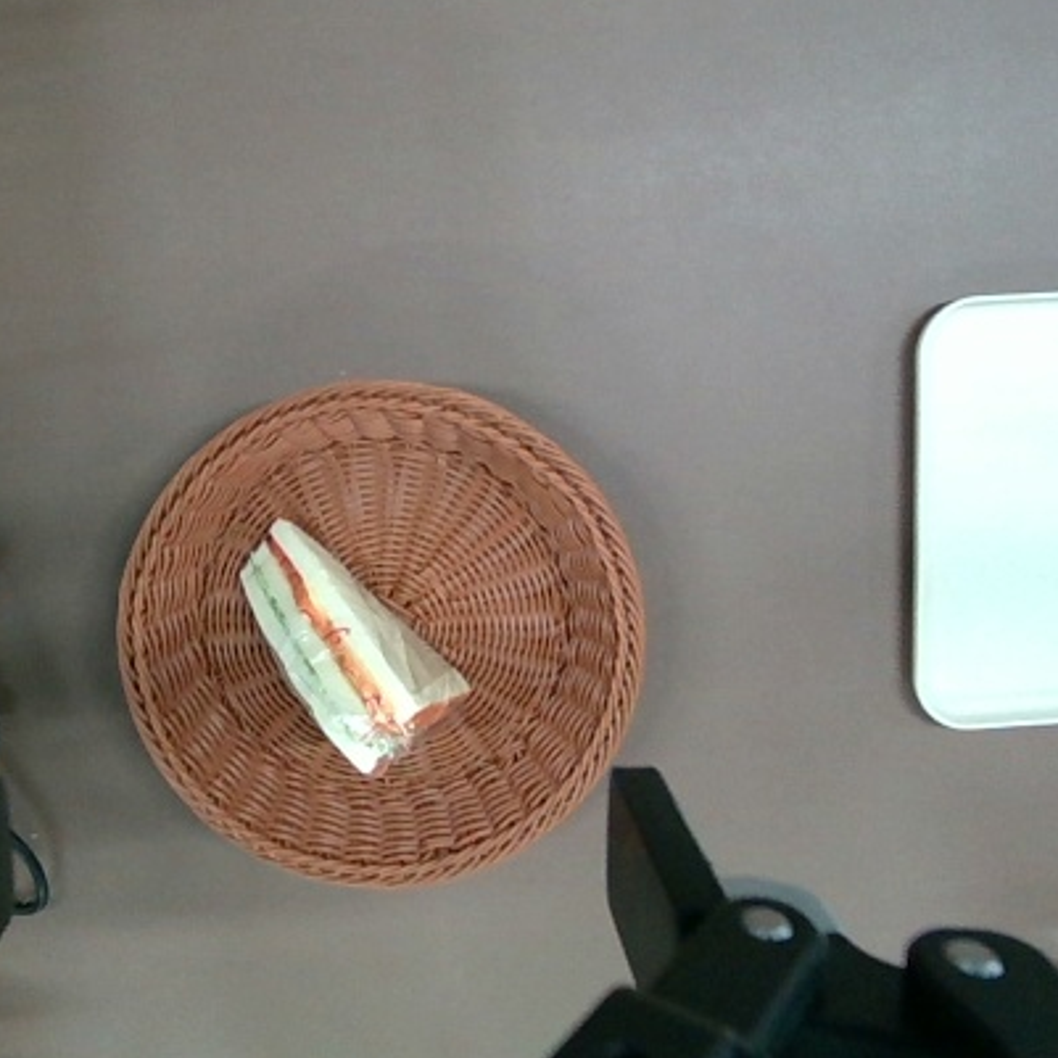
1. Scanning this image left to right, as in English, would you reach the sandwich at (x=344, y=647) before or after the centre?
Before.
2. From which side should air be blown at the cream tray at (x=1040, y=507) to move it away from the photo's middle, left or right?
Left.
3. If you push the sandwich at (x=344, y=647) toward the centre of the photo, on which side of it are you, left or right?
Left.
